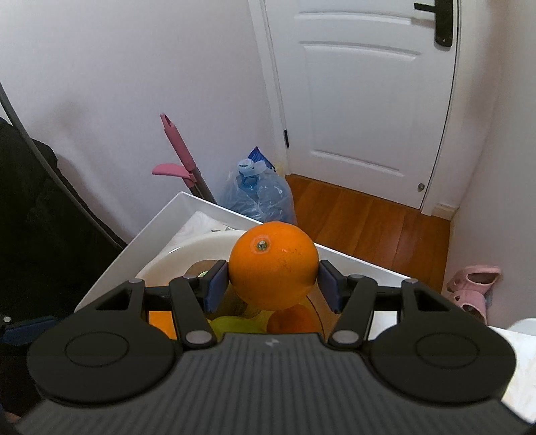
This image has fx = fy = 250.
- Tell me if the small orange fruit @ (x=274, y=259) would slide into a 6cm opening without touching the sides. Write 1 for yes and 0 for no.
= 1
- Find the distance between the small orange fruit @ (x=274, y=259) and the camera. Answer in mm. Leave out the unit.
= 116
